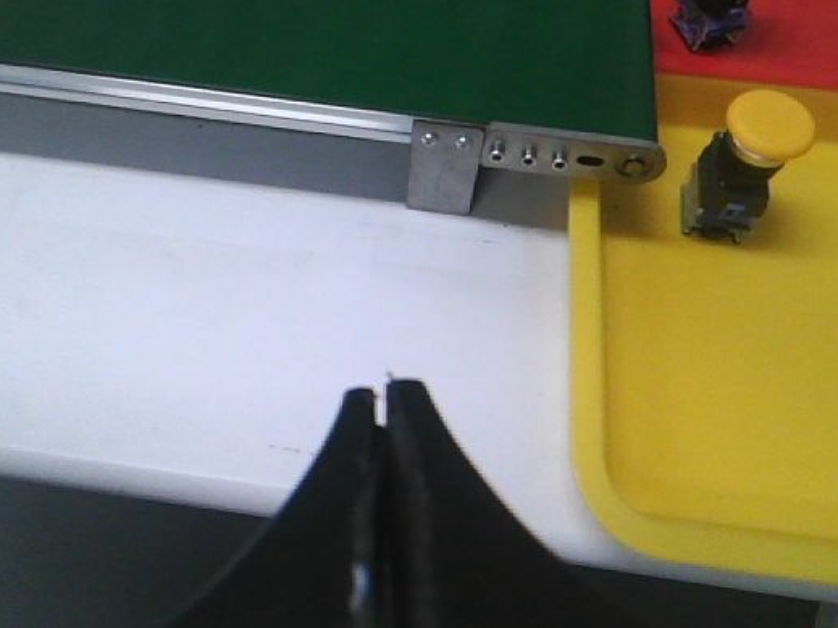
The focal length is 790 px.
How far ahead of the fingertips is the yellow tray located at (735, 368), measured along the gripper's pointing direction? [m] About 0.223 m.
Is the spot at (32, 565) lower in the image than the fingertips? Yes.
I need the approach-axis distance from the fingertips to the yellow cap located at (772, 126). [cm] About 24.3 cm.
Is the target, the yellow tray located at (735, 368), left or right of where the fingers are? Right.
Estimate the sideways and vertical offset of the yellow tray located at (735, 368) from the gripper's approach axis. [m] 0.159 m to the right; 0.117 m down.
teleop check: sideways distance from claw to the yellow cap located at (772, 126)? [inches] 6.5 in to the right.
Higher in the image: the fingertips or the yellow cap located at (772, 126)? The yellow cap located at (772, 126).
